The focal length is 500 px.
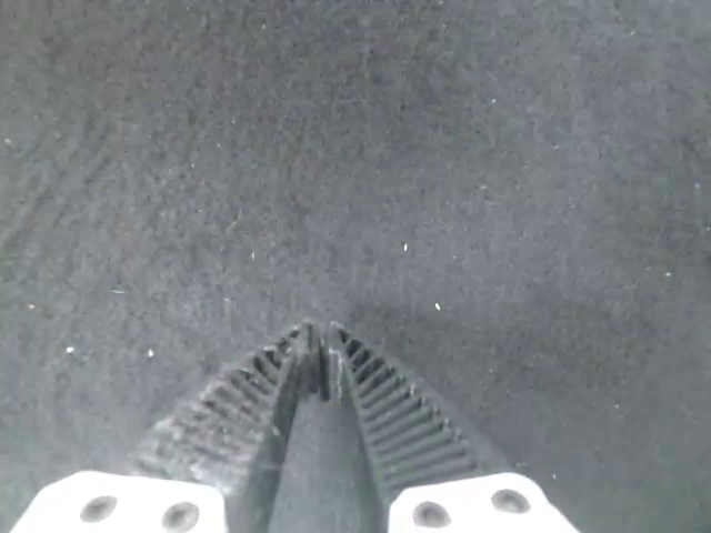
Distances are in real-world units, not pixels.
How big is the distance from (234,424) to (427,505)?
36mm

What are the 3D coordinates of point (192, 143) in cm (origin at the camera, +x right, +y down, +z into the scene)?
(-4.3, -3.3, 14.1)

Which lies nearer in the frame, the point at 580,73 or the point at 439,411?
the point at 439,411

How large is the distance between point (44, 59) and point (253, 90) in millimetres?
61

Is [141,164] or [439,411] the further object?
[141,164]

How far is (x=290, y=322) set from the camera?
0.136 meters

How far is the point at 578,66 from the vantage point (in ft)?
0.456

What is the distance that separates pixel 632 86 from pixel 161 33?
13.2cm

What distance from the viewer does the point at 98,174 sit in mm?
141

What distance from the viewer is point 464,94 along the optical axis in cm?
13.9

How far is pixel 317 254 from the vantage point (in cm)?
13.7

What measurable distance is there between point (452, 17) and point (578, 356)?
3.89 inches

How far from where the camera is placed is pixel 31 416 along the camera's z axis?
0.452 feet

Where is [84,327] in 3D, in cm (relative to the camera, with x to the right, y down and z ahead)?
(-7.2, 1.8, 13.9)

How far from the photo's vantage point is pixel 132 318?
138 mm

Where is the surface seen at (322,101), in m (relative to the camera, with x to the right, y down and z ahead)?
(-0.007, -0.044, 0.140)

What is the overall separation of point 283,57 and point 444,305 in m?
0.082

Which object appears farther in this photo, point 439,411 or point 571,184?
point 571,184

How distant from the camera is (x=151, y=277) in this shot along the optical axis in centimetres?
13.9

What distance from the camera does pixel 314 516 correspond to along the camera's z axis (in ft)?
0.436

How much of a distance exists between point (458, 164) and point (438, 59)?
30 mm
